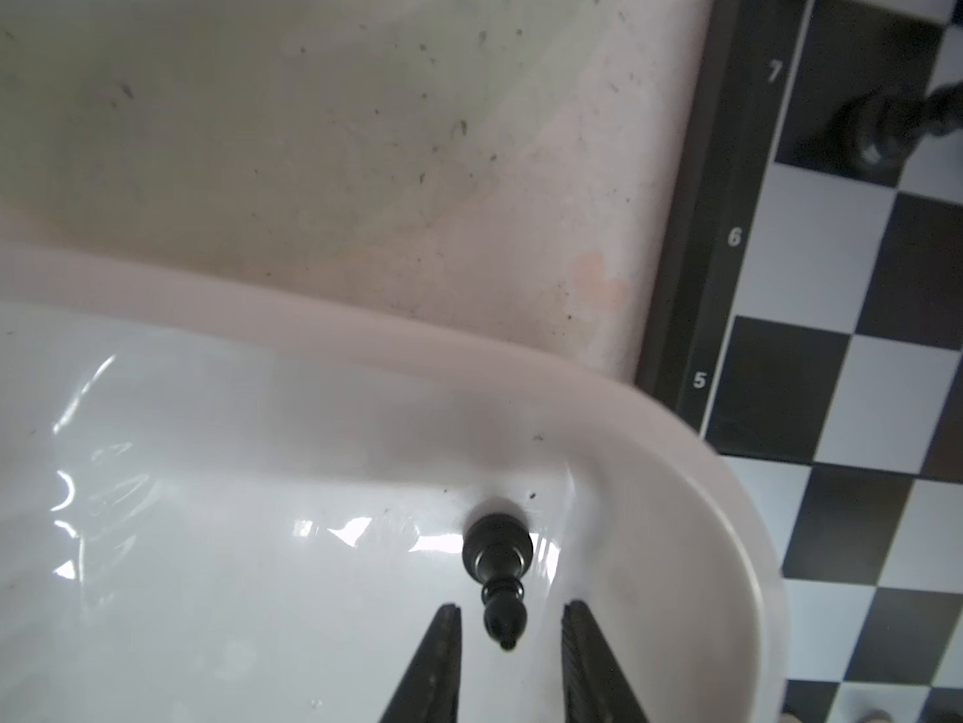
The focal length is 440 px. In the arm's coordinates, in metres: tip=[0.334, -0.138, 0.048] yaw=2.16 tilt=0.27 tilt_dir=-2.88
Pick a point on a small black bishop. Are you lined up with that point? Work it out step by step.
Small black bishop: at (498, 552)
Where the gripper would land: (509, 617)
Error right in the image ~ -0.001 m
Error up in the image ~ 0.003 m
Image right, in the arm's axes = (cos(yaw), sin(yaw)) = (cos(2.16), sin(2.16)) = (-0.556, 0.831)
Image up, in the arm's axes = (-sin(yaw), cos(yaw)) = (-0.831, -0.556)
Move = error right * image right + error up * image up = -0.001 * (-0.556, 0.831) + 0.003 * (-0.831, -0.556) = (-0.002, -0.002) m
Goal = tip + move = (0.334, -0.138) + (-0.002, -0.002) = (0.332, -0.140) m
Distance to move = sqrt((-0.002)**2 + (-0.002)**2) = 0.003 m
Lined up (within 0.02 m)? 0.003 < 0.02, so yes
